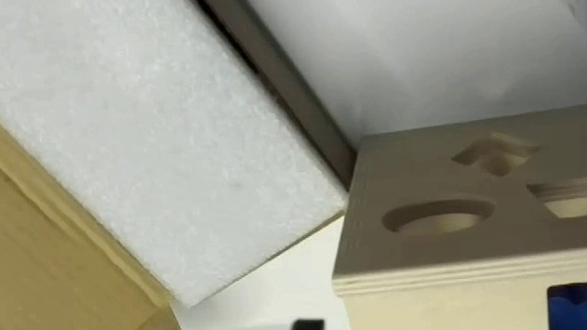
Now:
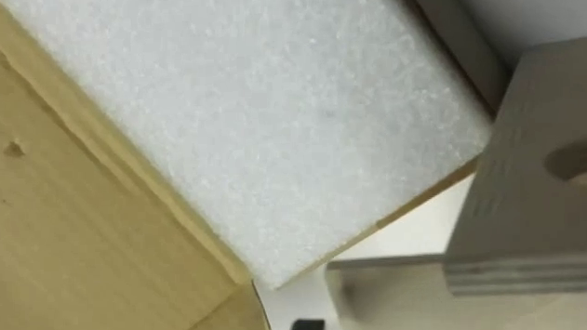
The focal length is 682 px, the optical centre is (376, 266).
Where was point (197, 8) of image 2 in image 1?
[144, 115]
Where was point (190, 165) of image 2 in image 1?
[126, 220]
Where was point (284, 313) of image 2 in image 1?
[188, 328]
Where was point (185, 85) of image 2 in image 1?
[129, 165]
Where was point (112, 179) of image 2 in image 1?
[59, 232]
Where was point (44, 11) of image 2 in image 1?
[16, 111]
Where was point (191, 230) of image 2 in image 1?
[121, 268]
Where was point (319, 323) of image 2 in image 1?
on the gripper
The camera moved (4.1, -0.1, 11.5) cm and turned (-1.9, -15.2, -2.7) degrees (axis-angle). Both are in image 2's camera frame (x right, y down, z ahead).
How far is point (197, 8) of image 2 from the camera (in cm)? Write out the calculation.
In image 1: (144, 115)
Lens distortion: small
With the camera's turn undone = (144, 115) rotated by (1.9, 15.2, 2.7) degrees = (340, 93)
Shift in x = 340 - 197 = 143 px
Pixels from centre = 340 - 376 = -36 px
Depth = (focal length * move right - pixels from centre * move ahead) / shift = (682 * 4.1 - (-36) * 11.5) / 143 = (2796.2 - (-414)) / 143 = 3210.2 / 143 = 22.4 cm
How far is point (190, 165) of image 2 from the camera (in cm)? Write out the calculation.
In image 1: (126, 220)
Lens distortion: small
With the camera's turn undone = (126, 220) rotated by (1.9, 15.2, 2.7) degrees = (319, 193)
Shift in x = 319 - 190 = 129 px
Pixels from centre = 319 - 376 = -57 px
Depth = (focal length * move right - pixels from centre * move ahead) / shift = (682 * 4.1 - (-57) * 11.5) / 129 = (2796.2 - (-655.5)) / 129 = 3451.7 / 129 = 26.8 cm
